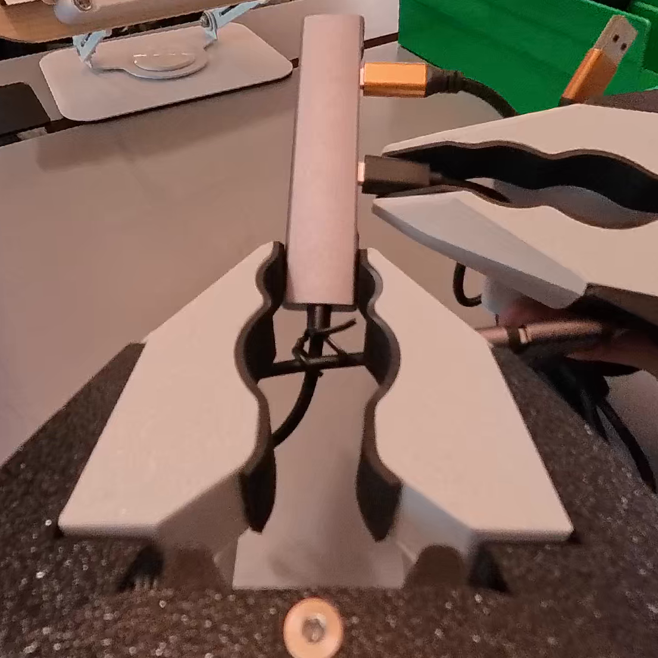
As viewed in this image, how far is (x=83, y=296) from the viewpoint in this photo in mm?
279

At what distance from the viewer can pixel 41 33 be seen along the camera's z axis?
30.3 centimetres

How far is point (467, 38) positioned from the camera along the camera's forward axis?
43.2 cm

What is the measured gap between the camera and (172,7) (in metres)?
0.333

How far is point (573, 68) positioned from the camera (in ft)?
1.177

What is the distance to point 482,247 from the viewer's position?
0.137 meters
